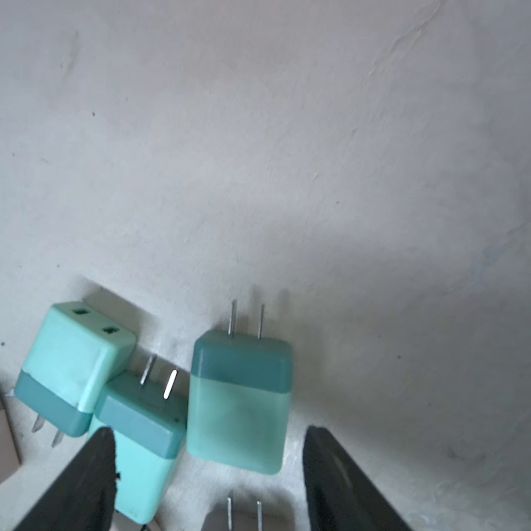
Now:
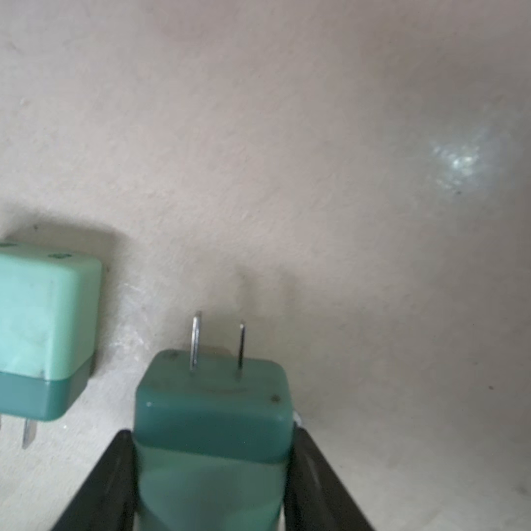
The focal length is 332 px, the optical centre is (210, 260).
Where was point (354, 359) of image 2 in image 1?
[278, 339]
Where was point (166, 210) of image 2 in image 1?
[134, 244]
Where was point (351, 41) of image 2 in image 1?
[241, 115]
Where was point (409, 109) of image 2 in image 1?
[289, 150]
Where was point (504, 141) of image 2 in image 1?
[365, 160]
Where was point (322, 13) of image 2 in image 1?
[220, 102]
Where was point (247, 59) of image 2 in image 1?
[176, 140]
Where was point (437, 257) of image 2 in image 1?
[330, 252]
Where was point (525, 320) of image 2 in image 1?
[416, 295]
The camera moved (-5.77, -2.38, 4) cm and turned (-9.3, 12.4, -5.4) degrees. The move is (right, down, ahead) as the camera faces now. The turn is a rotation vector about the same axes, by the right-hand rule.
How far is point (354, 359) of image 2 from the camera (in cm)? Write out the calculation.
In image 1: (278, 339)
Lens distortion: small, but non-square pixels can throw off triangulation
Depth by eye ≈ 12.2 cm
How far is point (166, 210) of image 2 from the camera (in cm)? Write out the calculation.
In image 1: (134, 244)
Lens distortion: small
With the camera's turn undone = (134, 244) rotated by (9.3, -12.4, 5.4) degrees = (55, 174)
Disparity in x = 55 - 166 = -111 px
Pixels from centre = 55 - 210 = -155 px
Depth = (focal length × move right - pixels from centre × move ahead) / disparity = (332 × (-5.77) - (-155) × 4) / (-111) = (-1915.64 - (-620)) / (-111) = -1295.64 / (-111) = 11.7 cm
